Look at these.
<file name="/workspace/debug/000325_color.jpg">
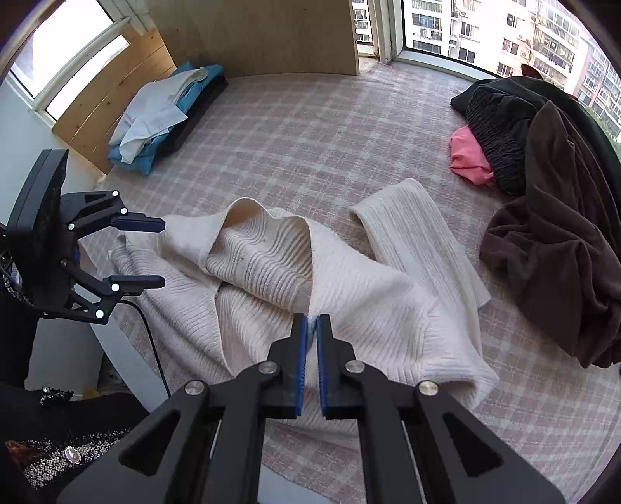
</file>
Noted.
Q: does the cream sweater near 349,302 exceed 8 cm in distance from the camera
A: yes
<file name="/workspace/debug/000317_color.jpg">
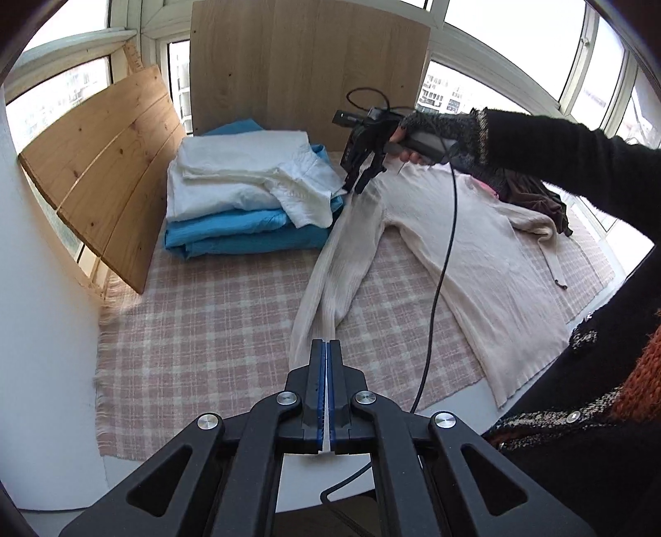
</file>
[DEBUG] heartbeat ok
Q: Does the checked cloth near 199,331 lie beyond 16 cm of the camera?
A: yes
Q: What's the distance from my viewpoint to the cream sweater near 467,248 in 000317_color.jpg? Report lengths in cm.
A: approx. 44.8 cm
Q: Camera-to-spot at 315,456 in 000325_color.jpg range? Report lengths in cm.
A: approx. 18.0 cm
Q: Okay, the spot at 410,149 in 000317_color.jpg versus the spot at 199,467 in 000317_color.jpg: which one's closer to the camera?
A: the spot at 199,467 in 000317_color.jpg
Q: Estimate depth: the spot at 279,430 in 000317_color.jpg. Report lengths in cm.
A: approx. 6.8 cm
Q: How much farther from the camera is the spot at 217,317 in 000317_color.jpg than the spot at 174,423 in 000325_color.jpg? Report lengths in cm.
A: 24.8 cm
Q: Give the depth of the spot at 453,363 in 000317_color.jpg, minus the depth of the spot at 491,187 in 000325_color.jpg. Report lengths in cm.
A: 8.9 cm
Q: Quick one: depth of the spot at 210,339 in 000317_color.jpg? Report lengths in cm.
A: approx. 28.3 cm
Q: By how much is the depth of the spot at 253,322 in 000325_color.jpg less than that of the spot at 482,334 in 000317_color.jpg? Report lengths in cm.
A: 15.2 cm
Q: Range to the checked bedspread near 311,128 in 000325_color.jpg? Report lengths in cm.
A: approx. 31.5 cm
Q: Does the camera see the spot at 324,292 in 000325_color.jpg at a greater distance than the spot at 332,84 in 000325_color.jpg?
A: no
